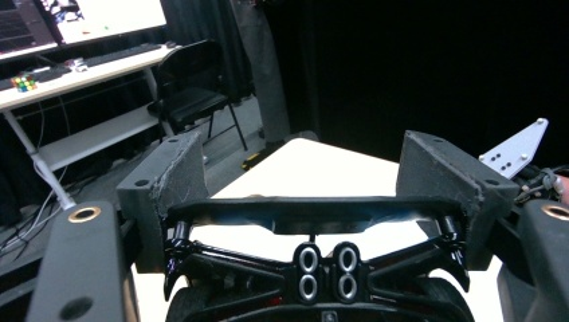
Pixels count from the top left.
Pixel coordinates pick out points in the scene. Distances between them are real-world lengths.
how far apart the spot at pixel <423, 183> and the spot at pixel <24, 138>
Approximately 1.96 metres.
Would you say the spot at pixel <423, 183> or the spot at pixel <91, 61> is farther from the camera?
The spot at pixel <91, 61> is deeper.
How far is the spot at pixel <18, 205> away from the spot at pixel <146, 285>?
I get 1.83 metres.
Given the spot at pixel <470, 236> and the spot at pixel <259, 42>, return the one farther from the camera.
The spot at pixel <259, 42>, I'd say.
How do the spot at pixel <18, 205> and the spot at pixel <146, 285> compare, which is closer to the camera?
The spot at pixel <146, 285>, by the look of it.
